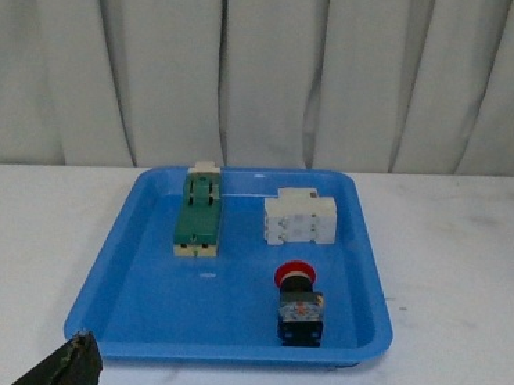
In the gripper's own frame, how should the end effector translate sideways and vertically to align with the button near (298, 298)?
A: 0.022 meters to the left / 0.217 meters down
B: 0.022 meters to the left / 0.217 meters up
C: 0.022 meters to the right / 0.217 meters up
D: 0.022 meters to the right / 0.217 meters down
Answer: D
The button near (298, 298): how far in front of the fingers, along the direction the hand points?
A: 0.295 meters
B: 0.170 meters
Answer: A
